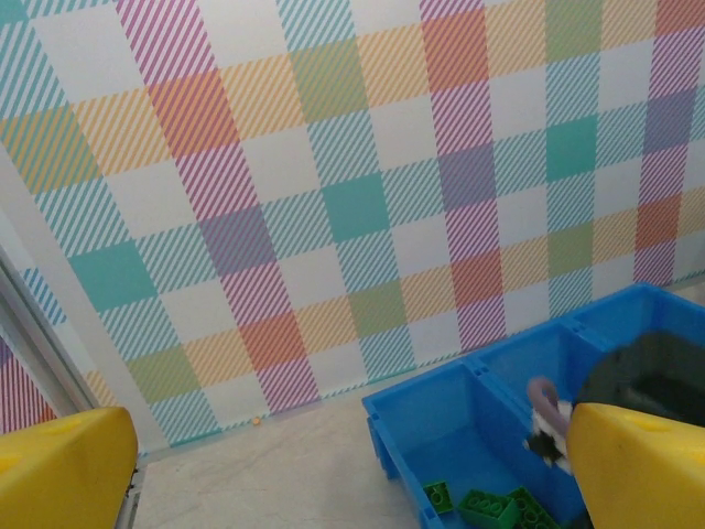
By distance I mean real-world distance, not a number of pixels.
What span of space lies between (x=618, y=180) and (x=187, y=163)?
0.669 m

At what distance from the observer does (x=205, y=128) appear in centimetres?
53.6

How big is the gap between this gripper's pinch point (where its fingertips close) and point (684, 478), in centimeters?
5.7

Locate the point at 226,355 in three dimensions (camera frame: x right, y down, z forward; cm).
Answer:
(-18.5, 13.8, 66.8)

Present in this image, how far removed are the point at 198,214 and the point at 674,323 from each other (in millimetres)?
667

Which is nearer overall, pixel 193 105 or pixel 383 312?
pixel 193 105

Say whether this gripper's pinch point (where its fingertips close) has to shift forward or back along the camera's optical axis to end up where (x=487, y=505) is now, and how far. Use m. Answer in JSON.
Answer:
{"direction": "forward", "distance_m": 0.375}

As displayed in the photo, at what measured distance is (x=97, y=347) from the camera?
0.616 m

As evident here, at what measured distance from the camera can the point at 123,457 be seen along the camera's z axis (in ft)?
0.294

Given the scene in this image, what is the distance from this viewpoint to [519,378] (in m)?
0.606

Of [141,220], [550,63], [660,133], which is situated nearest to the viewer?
[141,220]

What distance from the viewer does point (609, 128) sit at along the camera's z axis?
2.180 feet

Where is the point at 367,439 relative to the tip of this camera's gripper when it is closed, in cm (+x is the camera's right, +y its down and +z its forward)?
(3.0, 21.6, 53.5)

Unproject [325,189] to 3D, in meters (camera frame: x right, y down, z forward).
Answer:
(-0.029, -0.107, 0.601)

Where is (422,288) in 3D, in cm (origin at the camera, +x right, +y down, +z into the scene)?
(12.3, 3.6, 70.1)

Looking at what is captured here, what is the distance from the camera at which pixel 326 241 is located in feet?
2.075

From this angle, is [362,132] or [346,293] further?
[346,293]

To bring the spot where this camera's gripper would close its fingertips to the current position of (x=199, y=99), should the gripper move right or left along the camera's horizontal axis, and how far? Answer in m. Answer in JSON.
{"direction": "left", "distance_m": 0.178}

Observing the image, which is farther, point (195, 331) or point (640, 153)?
point (640, 153)

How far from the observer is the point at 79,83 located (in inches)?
19.22

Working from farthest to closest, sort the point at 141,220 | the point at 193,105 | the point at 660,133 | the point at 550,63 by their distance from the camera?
the point at 660,133 > the point at 550,63 > the point at 141,220 > the point at 193,105

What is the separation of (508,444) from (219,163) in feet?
1.628

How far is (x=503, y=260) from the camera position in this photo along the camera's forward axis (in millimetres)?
715

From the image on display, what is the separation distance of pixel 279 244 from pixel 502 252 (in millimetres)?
364

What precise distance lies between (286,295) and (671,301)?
53.9 cm

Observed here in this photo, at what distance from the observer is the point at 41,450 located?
0.231ft

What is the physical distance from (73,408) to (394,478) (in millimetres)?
464
